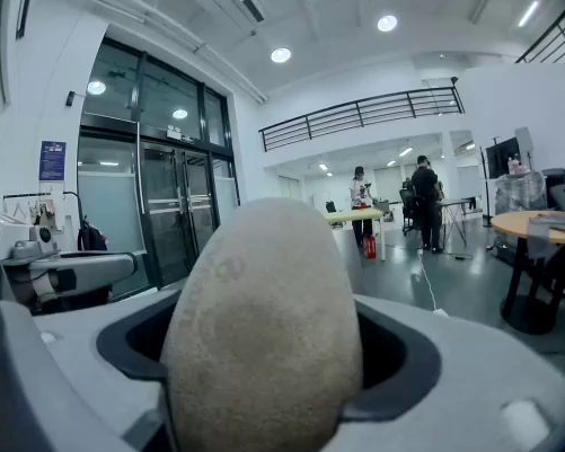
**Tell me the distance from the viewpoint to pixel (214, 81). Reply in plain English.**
I'd say 10.1 feet.

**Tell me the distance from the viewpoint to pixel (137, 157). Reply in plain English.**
I'd say 6.2 feet.

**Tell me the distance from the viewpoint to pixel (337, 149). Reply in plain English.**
I'd say 14.2 feet.

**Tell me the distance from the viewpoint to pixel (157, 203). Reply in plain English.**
I'd say 7.5 feet.

